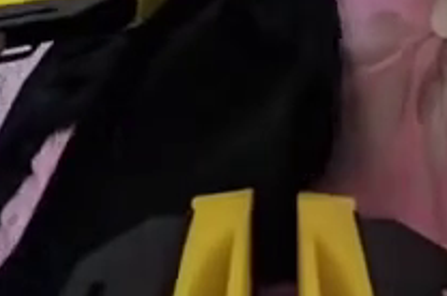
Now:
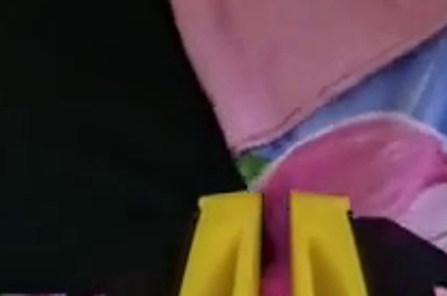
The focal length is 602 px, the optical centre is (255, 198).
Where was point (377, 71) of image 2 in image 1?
out of view
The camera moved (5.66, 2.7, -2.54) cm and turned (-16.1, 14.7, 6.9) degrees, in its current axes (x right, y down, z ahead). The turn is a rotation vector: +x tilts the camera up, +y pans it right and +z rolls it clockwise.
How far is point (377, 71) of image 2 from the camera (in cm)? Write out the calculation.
Same point in image 1: out of view, so can't triangulate
Depth ≈ 15.6 cm
